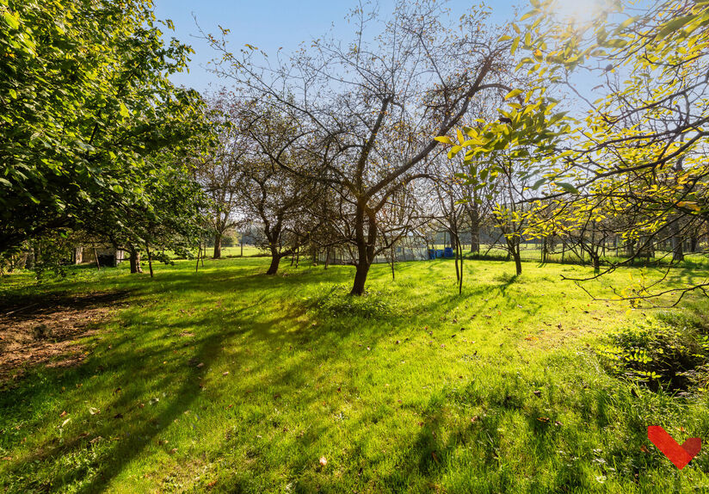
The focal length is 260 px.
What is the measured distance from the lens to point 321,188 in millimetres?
7816

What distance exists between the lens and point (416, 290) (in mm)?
10719

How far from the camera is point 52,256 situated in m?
7.45

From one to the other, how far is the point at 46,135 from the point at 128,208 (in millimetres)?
3325

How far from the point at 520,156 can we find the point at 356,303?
7202 millimetres

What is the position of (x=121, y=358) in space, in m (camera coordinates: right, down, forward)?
(-4.88, 2.33, 5.34)

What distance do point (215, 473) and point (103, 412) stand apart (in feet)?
7.68

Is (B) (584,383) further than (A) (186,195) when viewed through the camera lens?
No

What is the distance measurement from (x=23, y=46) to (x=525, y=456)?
7.74 m

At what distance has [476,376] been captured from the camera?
4.50 meters

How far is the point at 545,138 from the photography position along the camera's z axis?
1.92 meters

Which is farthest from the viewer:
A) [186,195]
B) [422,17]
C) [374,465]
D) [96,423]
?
[186,195]

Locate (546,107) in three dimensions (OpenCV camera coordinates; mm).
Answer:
(1439, -1046, 1908)

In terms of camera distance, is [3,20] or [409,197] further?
[409,197]

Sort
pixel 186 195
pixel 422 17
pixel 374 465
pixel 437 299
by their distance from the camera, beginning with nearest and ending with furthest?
pixel 374 465, pixel 422 17, pixel 186 195, pixel 437 299

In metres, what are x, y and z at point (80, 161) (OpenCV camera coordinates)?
(-3.99, -1.25, 3.71)

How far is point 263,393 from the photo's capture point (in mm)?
4273

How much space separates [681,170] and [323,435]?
578 cm

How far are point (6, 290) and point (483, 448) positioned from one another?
56.2ft

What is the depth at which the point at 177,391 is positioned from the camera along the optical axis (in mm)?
4363

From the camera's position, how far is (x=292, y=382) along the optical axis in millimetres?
4582

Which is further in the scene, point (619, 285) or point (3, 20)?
point (619, 285)

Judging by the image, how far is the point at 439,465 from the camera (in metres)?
2.87
